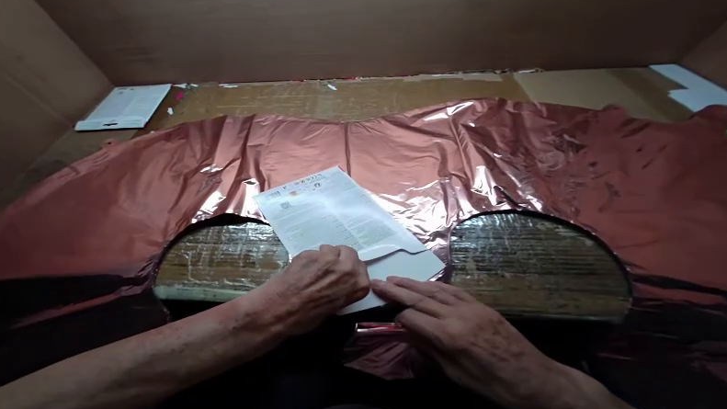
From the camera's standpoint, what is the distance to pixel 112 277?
308 millimetres

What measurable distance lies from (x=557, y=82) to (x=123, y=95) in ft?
2.892

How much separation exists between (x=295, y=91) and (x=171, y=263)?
48.3cm

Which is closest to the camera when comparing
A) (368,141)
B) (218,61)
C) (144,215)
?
(144,215)

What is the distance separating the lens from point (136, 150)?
0.450 m

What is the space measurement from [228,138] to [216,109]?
141 mm

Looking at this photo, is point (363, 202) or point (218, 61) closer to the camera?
point (363, 202)

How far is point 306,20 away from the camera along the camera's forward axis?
50.4 cm

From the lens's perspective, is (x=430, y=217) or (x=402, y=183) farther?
(x=402, y=183)

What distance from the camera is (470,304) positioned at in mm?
275

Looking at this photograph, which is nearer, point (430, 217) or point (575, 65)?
point (430, 217)

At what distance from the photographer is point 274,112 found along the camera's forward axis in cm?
51.4

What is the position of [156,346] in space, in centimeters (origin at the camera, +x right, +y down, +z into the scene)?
(-13.3, 12.2, 17.5)

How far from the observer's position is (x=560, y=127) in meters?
0.481

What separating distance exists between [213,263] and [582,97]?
2.205ft

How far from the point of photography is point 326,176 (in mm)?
408

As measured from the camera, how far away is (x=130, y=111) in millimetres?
519

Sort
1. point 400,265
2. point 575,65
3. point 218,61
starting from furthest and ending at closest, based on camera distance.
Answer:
point 575,65 → point 218,61 → point 400,265

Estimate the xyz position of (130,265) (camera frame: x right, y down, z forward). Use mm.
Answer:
(-279, 98, 318)

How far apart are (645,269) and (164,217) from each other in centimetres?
55.2

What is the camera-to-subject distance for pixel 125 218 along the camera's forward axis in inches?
14.21

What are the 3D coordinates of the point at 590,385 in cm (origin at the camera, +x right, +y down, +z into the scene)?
(15.6, 16.6, 23.3)

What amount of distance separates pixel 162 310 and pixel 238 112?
445 millimetres
